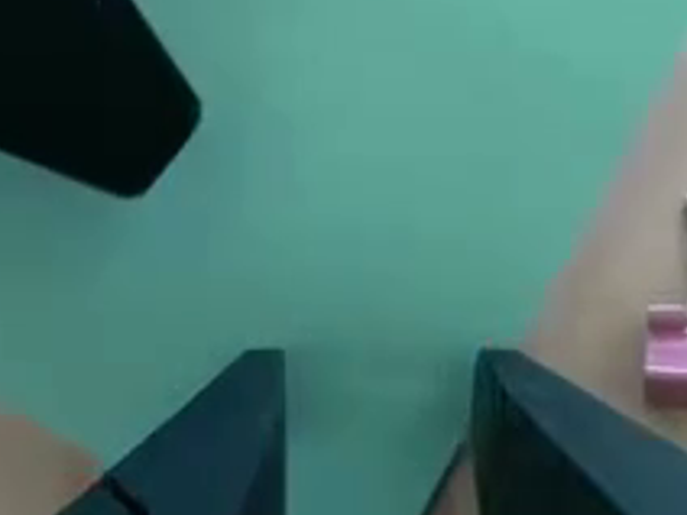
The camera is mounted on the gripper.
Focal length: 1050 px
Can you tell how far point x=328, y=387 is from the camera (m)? 0.112 m
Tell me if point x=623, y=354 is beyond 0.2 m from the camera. No
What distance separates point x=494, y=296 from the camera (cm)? 11.4 cm
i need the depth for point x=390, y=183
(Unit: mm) 111 mm
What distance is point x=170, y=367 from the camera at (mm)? 110 mm
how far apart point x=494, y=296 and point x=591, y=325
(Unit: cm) 1.8 cm
